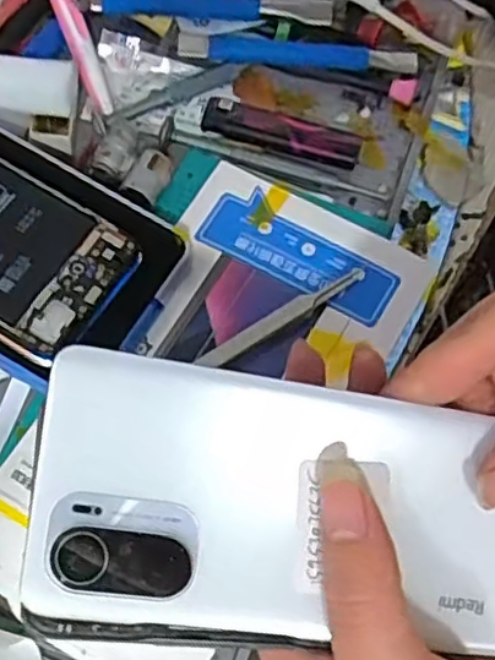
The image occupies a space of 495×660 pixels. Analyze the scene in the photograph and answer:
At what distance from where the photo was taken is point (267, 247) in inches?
14.53

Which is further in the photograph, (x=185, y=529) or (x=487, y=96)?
(x=487, y=96)

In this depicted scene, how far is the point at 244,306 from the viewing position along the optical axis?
354mm

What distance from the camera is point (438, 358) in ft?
0.78

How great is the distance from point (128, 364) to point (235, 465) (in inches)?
1.71

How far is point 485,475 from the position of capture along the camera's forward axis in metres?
0.23

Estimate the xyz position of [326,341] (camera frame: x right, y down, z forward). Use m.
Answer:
(0.035, 0.007, 0.343)

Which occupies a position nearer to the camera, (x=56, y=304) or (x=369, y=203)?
(x=56, y=304)

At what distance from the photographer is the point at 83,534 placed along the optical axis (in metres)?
0.20

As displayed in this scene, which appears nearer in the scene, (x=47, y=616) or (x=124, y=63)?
(x=47, y=616)

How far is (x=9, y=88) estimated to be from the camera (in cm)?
37.8

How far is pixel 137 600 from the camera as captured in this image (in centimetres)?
19.8

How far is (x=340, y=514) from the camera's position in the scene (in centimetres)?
20.6

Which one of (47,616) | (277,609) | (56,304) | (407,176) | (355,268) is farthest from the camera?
(407,176)

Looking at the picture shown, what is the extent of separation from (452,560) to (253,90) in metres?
0.28

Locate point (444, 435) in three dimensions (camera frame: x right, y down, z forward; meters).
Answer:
(0.061, 0.034, 0.241)

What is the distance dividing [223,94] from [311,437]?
24.0 centimetres

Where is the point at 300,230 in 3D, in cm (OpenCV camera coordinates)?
(2.4, -4.5, 37.2)

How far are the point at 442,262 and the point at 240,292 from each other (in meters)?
0.10

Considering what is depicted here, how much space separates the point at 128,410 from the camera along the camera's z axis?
0.690 ft

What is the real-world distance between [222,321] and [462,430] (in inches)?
5.46

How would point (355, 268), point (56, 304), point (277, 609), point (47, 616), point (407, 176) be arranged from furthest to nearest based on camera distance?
point (407, 176) → point (355, 268) → point (56, 304) → point (277, 609) → point (47, 616)

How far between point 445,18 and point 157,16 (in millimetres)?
159
